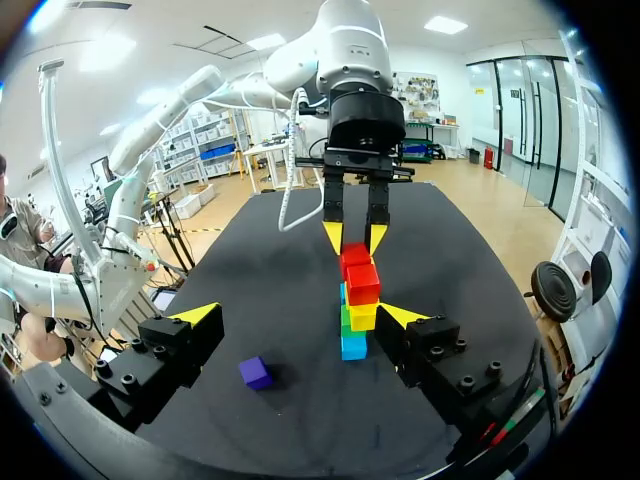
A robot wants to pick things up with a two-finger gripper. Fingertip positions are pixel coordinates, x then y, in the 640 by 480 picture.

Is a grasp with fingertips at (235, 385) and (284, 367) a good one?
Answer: Yes

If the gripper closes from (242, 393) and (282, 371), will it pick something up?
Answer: Yes

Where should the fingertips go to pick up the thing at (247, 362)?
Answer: [[241, 382], [277, 368]]

